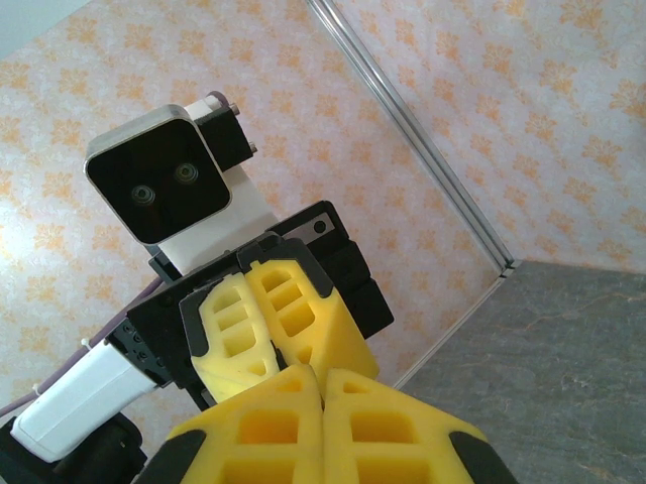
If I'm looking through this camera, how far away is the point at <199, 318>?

14 cm, roughly.

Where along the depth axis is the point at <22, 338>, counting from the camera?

70 cm, roughly.

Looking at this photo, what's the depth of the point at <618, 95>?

47 cm from the camera.

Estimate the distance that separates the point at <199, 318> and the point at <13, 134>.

Around 78 cm.

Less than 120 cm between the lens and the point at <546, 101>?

yes

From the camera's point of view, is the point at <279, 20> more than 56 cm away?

yes

